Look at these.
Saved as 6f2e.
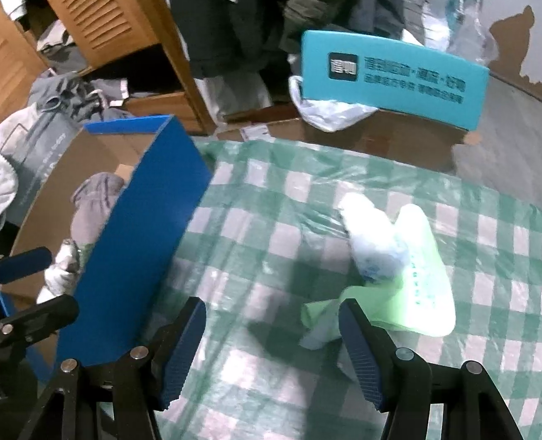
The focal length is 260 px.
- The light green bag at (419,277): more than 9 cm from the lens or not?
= Yes.
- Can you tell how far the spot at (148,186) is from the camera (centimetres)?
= 23.0
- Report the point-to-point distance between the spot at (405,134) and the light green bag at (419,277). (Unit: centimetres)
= 34.7
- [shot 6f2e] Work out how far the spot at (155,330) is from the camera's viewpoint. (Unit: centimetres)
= 24.6
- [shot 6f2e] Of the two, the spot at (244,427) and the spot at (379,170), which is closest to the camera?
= spot at (244,427)
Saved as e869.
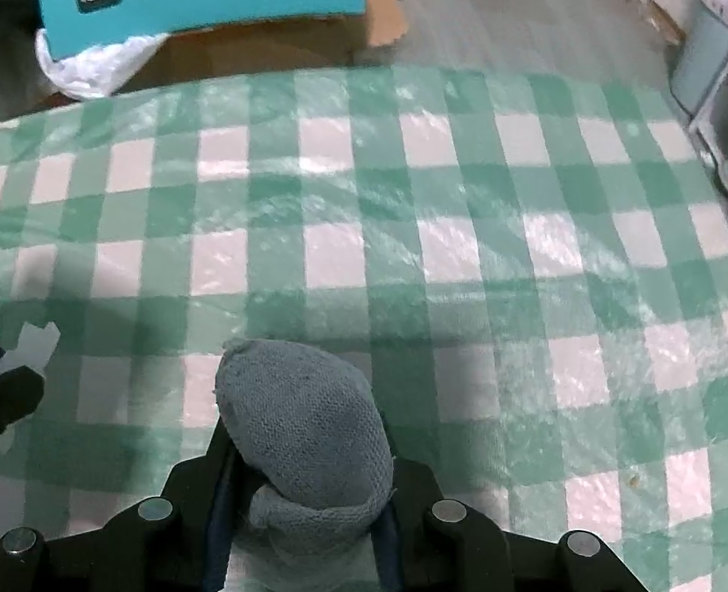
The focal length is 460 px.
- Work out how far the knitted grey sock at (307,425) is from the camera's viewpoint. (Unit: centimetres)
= 8.9
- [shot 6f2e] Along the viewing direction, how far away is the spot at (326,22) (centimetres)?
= 34.3
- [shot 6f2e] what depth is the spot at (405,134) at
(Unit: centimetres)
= 45.3
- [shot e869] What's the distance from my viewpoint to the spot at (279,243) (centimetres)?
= 23.4
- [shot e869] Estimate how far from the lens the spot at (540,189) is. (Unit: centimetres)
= 24.7
